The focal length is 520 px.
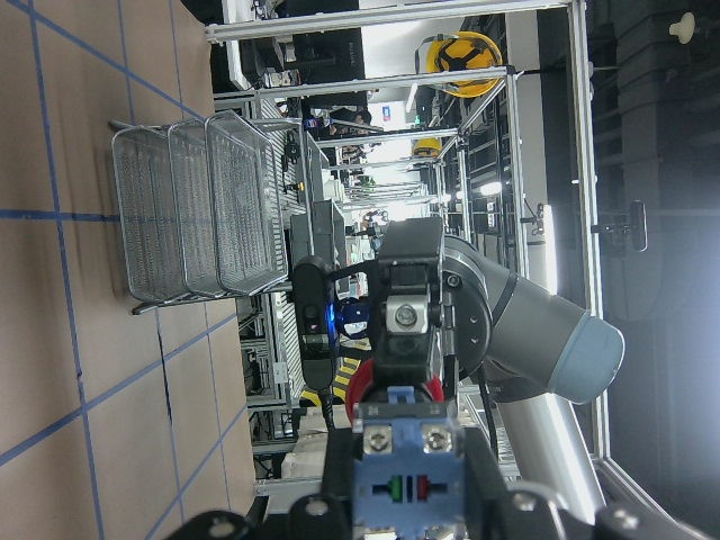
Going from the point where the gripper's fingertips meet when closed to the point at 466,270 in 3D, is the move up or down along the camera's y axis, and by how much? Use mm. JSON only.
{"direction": "up", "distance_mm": 58}

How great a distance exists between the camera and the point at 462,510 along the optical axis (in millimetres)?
129

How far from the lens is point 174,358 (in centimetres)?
94.4

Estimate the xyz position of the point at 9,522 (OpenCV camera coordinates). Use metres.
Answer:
(-0.346, 0.245, 0.507)

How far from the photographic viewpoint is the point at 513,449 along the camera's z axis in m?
0.56

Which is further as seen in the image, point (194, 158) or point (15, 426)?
point (194, 158)

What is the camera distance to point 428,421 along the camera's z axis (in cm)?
13.5

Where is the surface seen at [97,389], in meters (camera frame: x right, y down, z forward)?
(-0.349, 0.154, 0.684)

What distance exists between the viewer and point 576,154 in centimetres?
130.5

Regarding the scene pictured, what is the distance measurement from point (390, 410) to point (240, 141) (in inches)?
31.40

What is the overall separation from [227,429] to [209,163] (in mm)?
696

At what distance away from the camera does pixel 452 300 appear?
11.77 inches

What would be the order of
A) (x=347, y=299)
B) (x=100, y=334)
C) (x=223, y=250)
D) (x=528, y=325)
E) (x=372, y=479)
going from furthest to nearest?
(x=223, y=250) > (x=100, y=334) > (x=528, y=325) > (x=347, y=299) > (x=372, y=479)

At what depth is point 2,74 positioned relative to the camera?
54.9cm

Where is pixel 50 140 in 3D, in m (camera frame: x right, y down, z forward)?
(-0.376, -0.159, 0.624)

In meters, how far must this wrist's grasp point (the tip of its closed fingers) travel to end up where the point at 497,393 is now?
0.42

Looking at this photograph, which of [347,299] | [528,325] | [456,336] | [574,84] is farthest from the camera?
[574,84]

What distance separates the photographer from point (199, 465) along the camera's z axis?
40.25 inches

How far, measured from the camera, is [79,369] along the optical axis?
64.7 cm

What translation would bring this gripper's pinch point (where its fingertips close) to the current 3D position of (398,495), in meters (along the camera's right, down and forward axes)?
(-0.004, -0.002, -0.030)

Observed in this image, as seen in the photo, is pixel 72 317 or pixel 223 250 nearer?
pixel 72 317

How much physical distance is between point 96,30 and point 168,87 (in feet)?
0.85

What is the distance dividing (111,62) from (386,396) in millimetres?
818

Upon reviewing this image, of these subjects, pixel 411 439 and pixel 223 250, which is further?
pixel 223 250

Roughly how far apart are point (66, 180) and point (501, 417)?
0.59 m

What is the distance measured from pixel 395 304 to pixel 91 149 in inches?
25.97

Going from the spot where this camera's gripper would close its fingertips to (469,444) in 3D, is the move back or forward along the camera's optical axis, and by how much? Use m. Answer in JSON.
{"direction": "back", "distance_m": 0.025}
